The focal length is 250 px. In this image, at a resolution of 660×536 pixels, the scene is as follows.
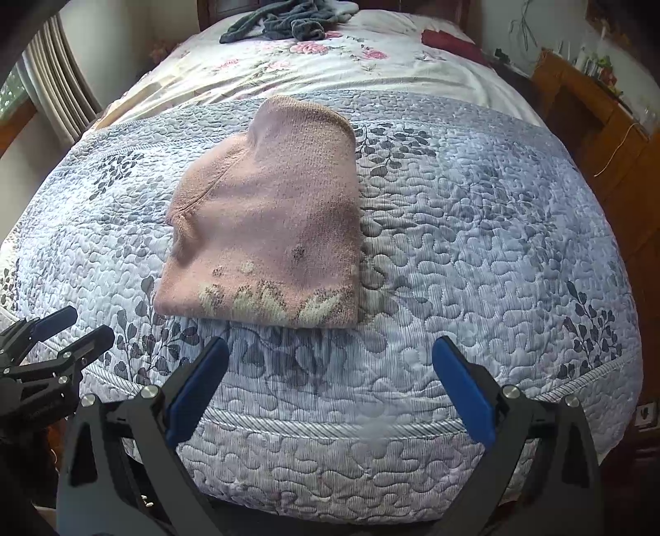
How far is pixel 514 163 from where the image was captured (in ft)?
1.177

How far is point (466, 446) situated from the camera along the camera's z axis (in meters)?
0.179

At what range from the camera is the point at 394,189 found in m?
0.322

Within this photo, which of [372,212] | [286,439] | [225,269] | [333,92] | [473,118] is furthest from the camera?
[333,92]

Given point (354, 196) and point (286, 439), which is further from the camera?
point (354, 196)

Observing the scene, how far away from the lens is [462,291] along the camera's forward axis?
0.256 metres

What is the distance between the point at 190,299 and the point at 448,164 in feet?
1.311

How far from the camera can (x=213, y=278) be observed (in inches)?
9.16

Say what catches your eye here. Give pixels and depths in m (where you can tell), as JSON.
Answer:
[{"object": "curtain", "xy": [62, 78]}, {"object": "quilted blue-grey bedspread", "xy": [487, 247], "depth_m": 0.280}, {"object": "pink knitted sweater", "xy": [272, 230], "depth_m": 0.244}]

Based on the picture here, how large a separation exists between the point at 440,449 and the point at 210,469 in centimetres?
23.1

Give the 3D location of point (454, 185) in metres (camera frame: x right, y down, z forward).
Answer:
(0.178, -0.124, 0.324)

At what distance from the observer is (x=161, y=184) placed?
1.194ft

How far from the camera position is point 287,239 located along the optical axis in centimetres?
24.0

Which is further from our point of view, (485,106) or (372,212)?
(485,106)

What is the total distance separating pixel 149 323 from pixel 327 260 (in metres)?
0.227

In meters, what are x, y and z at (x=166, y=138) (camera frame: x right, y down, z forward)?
(-0.393, -0.316, 0.448)

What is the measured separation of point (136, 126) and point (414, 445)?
3.027 feet

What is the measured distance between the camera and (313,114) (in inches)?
10.38
